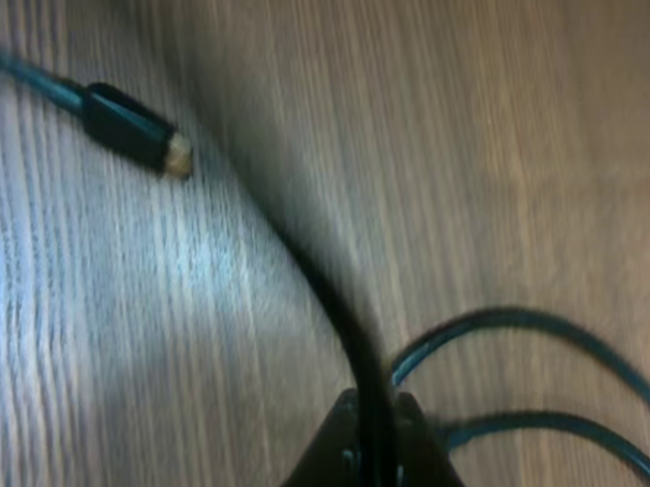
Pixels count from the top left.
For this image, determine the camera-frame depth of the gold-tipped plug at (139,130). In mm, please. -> 130 mm
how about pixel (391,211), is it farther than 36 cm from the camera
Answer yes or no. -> no
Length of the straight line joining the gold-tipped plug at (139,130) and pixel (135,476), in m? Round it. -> 0.09 m
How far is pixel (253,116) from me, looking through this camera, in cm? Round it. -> 14 cm
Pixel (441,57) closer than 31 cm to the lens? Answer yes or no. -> yes
